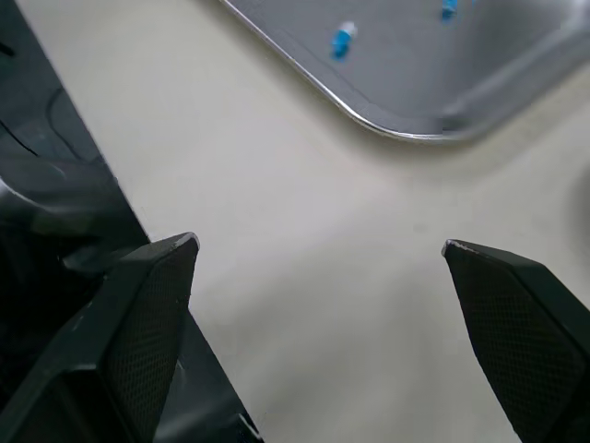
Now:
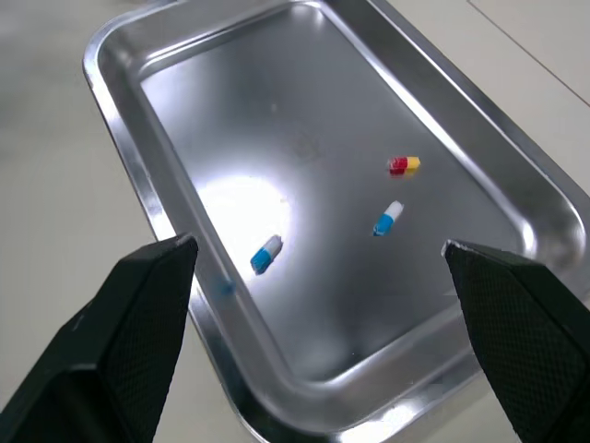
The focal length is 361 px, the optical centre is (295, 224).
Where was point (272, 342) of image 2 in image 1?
[370, 105]
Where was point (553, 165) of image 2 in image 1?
out of view
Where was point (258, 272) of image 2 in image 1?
[342, 58]
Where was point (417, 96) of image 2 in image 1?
out of view
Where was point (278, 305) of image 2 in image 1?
[369, 79]
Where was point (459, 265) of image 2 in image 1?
on the gripper
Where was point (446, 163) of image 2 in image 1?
out of view
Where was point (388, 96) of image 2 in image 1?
out of view
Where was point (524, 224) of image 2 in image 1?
out of view
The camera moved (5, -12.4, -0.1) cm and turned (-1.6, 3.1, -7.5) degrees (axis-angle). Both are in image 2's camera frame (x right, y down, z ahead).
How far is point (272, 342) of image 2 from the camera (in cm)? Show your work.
Match in image 1: (370, 105)
Lens distortion: small
Corrected for the turn = (370, 105) rotated by (1.6, -3.1, 7.5) degrees = (366, 105)
Disparity in y = 105 - 342 = -237 px
Pixels from centre = 105 - 224 = -119 px
Depth = (focal length · move down - pixels from centre · move ahead) / disparity = (361 · (-12.4) - (-119) · (-0.1)) / (-237) = (-4476.4 - 11.9) / (-237) = -4488.3 / (-237) = 18.9 cm
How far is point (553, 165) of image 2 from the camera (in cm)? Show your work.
Match in image 1: out of view, so can't triangulate
Estimated depth ≈ 20.6 cm
